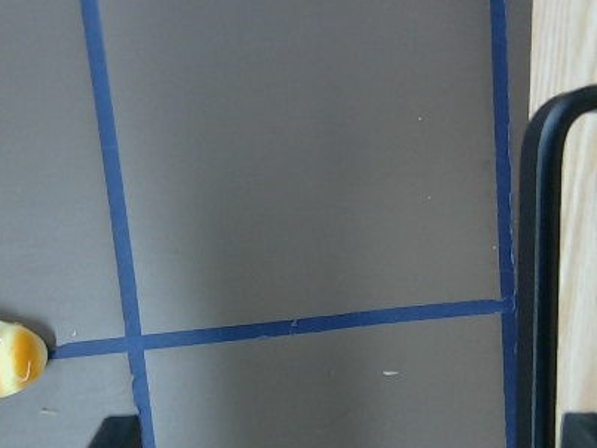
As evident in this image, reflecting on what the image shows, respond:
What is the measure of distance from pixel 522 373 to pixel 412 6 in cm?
28.1

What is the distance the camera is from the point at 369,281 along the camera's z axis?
434 mm

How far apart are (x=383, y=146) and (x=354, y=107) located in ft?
0.097

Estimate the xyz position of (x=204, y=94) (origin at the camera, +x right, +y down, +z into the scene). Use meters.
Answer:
(-0.055, -0.076, 0.414)

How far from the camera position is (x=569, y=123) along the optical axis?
18.8 cm

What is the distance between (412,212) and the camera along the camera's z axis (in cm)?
43.2

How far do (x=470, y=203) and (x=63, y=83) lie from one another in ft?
0.832

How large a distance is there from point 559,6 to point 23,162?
300 mm

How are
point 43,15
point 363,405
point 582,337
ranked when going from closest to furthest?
point 582,337 → point 43,15 → point 363,405

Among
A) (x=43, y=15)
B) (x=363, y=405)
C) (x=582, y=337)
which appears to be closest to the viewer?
(x=582, y=337)

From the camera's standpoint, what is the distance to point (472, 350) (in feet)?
1.460

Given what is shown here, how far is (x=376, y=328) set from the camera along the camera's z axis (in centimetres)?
43.8

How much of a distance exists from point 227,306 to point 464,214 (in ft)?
0.518

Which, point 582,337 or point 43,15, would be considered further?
point 43,15

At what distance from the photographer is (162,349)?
1.405ft

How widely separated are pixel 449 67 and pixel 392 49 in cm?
3.6

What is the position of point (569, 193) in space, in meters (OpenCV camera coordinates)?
(0.098, -0.011, 0.252)

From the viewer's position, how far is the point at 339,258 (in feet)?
1.415

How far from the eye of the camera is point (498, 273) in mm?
441

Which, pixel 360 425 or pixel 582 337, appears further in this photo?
pixel 360 425

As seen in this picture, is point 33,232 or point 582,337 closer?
point 582,337

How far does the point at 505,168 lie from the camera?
43.3 centimetres

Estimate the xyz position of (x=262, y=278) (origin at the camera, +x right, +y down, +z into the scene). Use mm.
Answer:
(-22, 34, 429)
